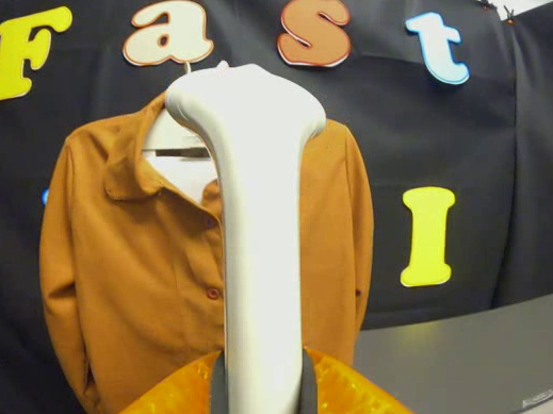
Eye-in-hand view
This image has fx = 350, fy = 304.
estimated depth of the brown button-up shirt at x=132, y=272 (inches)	16
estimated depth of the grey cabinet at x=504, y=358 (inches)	15
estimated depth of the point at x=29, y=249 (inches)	28
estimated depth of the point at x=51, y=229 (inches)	15
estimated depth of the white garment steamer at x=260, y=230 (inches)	5
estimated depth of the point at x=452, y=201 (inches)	35
